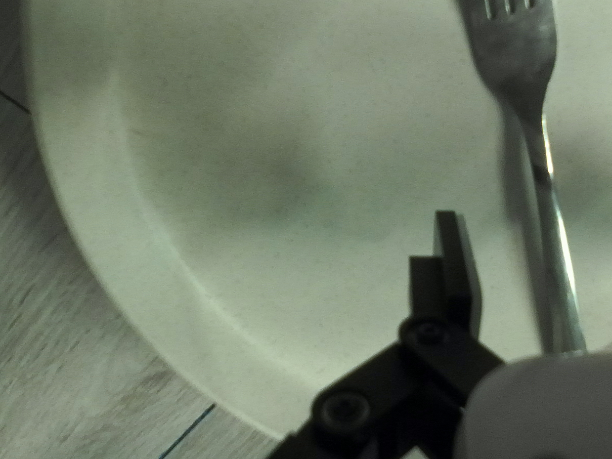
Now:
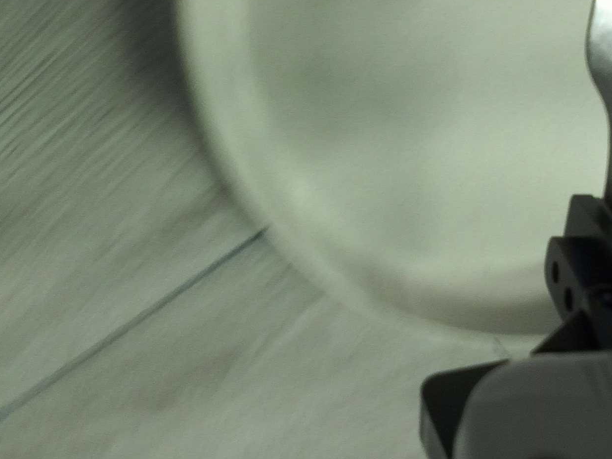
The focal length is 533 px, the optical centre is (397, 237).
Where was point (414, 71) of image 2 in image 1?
[360, 186]
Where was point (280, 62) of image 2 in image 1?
[199, 207]
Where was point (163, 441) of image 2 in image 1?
out of view
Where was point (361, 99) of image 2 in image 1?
[305, 228]
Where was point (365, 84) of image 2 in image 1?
[306, 211]
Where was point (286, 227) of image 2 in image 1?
[254, 381]
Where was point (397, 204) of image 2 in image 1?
[379, 331]
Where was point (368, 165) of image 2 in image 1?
[333, 296]
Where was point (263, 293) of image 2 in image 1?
[251, 445]
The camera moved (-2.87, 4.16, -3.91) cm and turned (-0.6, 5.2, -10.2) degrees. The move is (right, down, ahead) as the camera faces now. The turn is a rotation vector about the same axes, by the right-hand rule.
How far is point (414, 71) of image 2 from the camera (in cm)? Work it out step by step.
In image 1: (360, 186)
Lens distortion: small
With the camera's turn undone = (360, 186) rotated by (0.6, -5.2, 10.2) degrees = (321, 170)
Disparity in y = 170 - 71 = 99 px
Pixels from centre = 170 - 237 = -67 px
Depth = (focal length * move down - pixels from centre * move ahead) / disparity = (533 * 4.16 - (-67) * (-3.91)) / 99 = (2217.28 - 261.97) / 99 = 1955.31 / 99 = 19.8 cm
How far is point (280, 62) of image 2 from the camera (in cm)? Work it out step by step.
In image 1: (199, 207)
Lens distortion: small
With the camera's turn undone = (199, 207) rotated by (0.6, -5.2, 10.2) degrees = (151, 160)
Disparity in x = 151 - 280 = -129 px
Pixels from centre = 151 - 397 = -246 px
Depth = (focal length * move right - pixels from centre * move ahead) / disparity = (533 * (-2.87) - (-246) * (-3.91)) / (-129) = (-1529.71 - 961.86) / (-129) = -2491.57 / (-129) = 19.3 cm
